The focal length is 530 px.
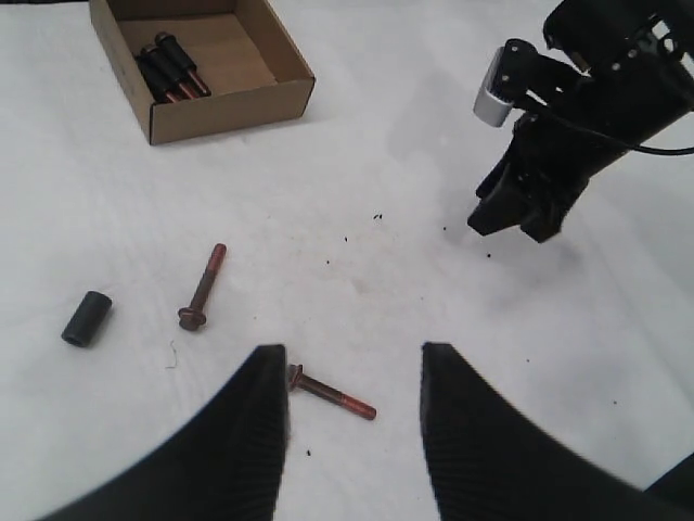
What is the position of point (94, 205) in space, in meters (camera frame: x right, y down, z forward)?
(-0.193, -0.024, 0.413)

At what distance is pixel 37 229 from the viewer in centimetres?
38.9

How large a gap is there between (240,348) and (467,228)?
0.258 m

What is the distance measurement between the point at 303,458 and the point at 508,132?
17.23 inches

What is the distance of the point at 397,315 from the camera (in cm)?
45.2

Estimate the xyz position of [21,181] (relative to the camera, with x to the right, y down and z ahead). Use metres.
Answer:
(-0.243, -0.041, 0.403)

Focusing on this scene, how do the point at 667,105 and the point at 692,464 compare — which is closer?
the point at 667,105

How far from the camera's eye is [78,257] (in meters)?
0.388

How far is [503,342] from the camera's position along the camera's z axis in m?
0.474

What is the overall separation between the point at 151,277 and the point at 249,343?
0.088 meters

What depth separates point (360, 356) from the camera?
1.380 ft

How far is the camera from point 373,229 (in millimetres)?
491

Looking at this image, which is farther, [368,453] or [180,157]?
[180,157]

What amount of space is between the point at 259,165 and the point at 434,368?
0.404 metres

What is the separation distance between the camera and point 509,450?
0.246 feet

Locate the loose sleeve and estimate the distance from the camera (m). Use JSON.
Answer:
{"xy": [87, 318], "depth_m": 0.353}

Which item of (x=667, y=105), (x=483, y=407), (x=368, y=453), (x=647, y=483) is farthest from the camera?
(x=647, y=483)

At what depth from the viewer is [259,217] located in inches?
17.97
